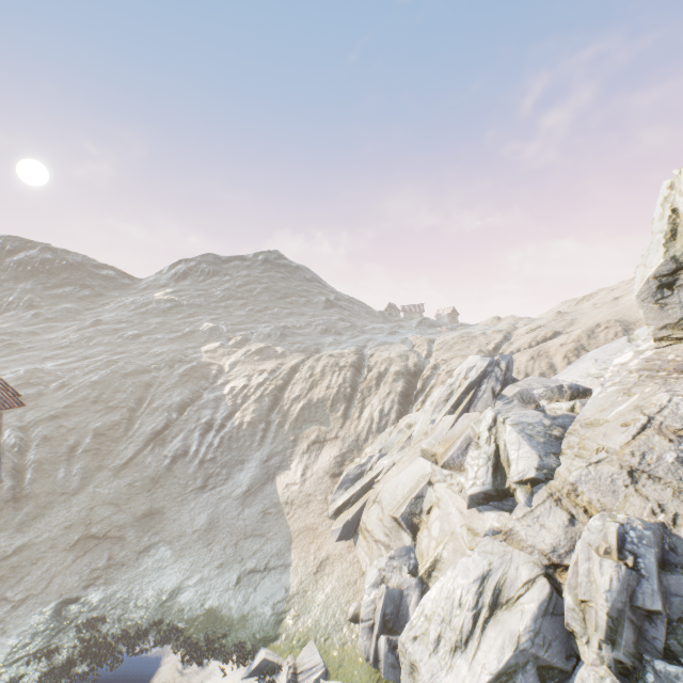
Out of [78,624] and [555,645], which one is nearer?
[555,645]

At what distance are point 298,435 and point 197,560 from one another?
1431 cm

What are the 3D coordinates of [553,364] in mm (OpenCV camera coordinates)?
(20044, 2171, 32312)

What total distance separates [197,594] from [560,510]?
20.0 metres

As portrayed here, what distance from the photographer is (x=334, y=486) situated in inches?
1096

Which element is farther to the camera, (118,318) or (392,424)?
(118,318)

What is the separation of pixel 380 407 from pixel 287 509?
45.8 feet

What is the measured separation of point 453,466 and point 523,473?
5168 millimetres

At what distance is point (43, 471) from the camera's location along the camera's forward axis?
98.8ft

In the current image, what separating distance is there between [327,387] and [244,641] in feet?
89.2

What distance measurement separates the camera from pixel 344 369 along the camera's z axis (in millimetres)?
45438

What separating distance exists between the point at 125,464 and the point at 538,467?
3414 cm

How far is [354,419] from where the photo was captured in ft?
117

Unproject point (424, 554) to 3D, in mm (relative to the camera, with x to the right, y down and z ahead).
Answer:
(4200, 10813, 17344)

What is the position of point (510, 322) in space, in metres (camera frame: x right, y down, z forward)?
(29.46, -3.25, 59.47)

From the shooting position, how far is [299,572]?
20.5 meters

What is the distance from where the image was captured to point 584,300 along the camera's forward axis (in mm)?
60031

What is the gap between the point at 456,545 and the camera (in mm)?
16297

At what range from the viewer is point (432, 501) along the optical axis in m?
19.4

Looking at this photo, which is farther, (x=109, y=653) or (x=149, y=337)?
(x=149, y=337)

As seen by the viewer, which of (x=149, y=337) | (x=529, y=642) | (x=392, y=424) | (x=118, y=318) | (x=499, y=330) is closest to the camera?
(x=529, y=642)

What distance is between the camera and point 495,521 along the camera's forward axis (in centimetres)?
1569

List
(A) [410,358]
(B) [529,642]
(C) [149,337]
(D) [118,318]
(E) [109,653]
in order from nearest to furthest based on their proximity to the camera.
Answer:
(B) [529,642], (E) [109,653], (A) [410,358], (C) [149,337], (D) [118,318]
